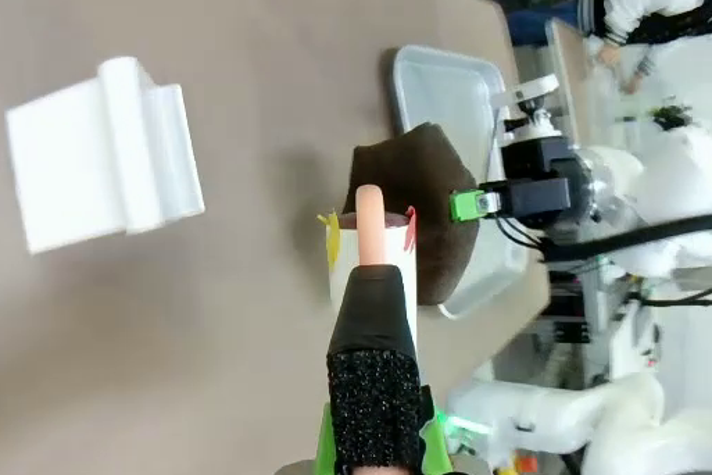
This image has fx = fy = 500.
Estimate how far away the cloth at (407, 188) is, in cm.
43.7
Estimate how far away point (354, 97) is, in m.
0.557
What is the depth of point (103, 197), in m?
0.302
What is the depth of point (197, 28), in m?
0.410
